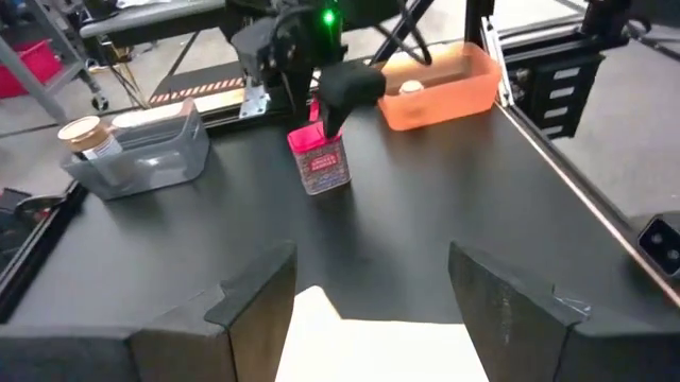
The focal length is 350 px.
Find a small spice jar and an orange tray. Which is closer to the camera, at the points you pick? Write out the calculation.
Small spice jar: at (320, 154), depth ≈ 44.3 cm
Orange tray: at (469, 84), depth ≈ 51.4 cm
Compare the depths: 44.3 < 51.4
Closer: small spice jar
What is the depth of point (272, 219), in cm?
46.0
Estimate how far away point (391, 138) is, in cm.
54.3
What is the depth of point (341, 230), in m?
0.42
